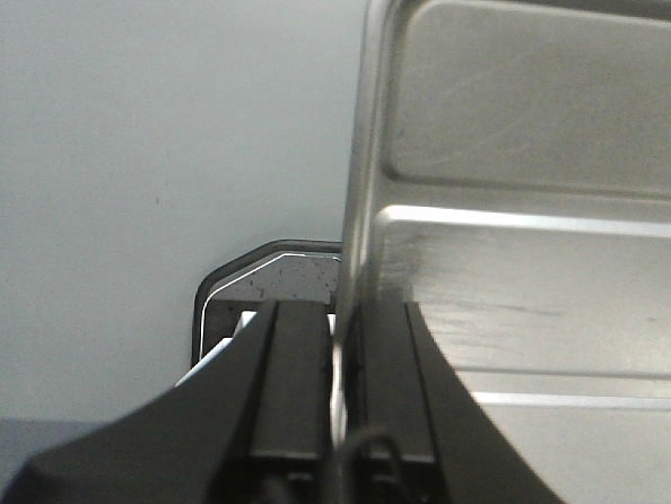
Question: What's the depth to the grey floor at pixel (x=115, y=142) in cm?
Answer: It's roughly 83.5 cm from the lens.

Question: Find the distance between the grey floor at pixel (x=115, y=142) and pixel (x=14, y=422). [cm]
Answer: My estimate is 58.8 cm.

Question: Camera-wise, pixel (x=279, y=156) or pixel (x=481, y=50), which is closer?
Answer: Pixel (x=481, y=50), it seems.

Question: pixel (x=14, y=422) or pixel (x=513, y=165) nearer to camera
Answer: Should be pixel (x=513, y=165).

